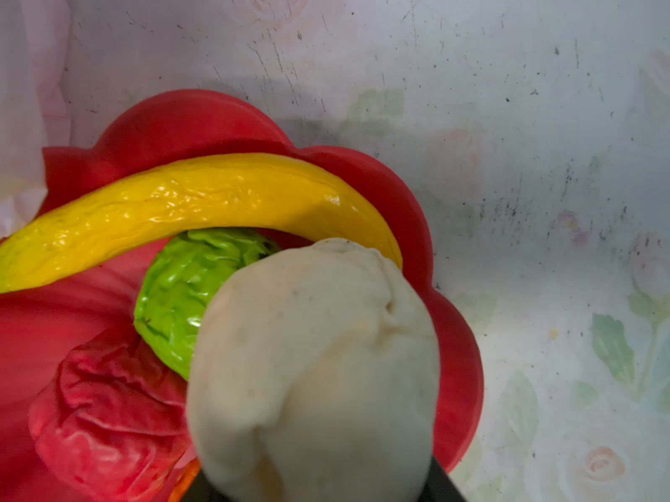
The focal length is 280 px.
Of point (181,156) and point (356,90), the camera is closer to point (181,156).
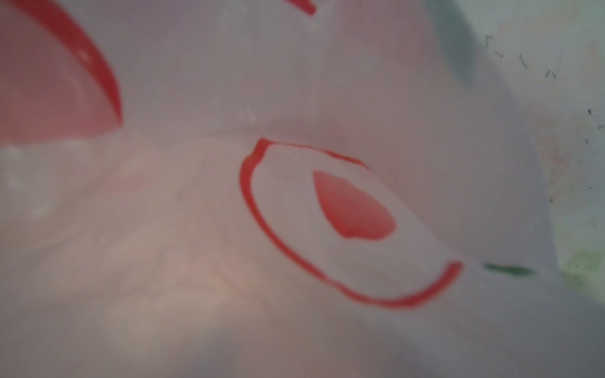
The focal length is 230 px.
Of point (211,364) and point (569,52), the camera is closer to point (211,364).
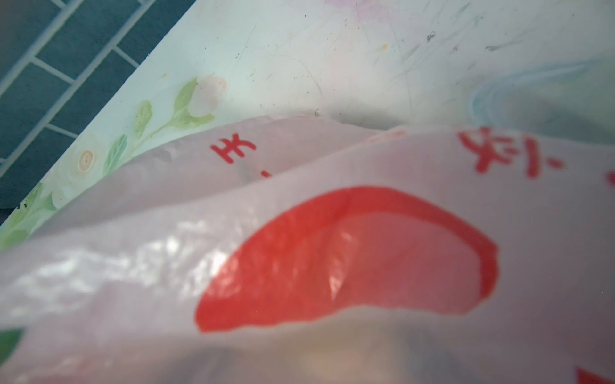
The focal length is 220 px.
Of point (346,78) and point (65,182), the camera is closer to point (346,78).
